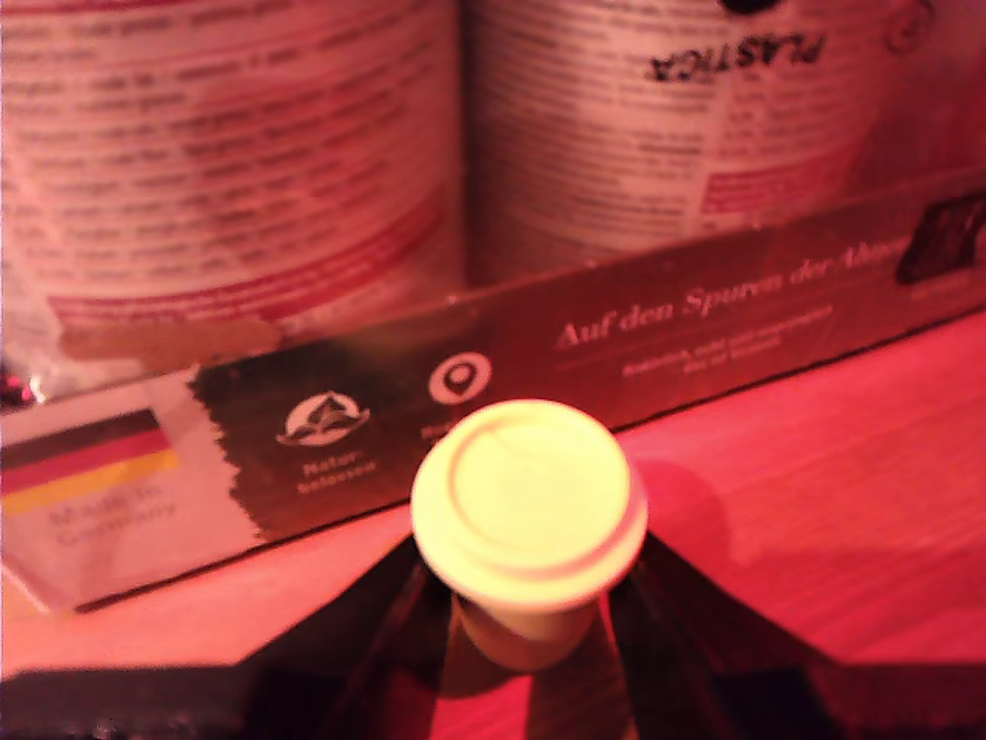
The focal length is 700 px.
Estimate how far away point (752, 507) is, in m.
0.16
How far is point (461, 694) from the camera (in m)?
0.13
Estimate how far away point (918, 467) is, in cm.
16.7
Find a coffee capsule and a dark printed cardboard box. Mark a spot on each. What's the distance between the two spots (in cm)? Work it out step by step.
Coffee capsule: pixel (527, 517), depth ≈ 9.3 cm
Dark printed cardboard box: pixel (509, 372), depth ≈ 14.1 cm
Gap in the image plane ≈ 1.9 cm
Depth gap = 14.1 - 9.3 = 4.8 cm
Straight-line distance = sqrt(gap in the image plane^2 + depth gap^2) = sqrt(1.9^2 + 4.8^2) = 5.2 cm
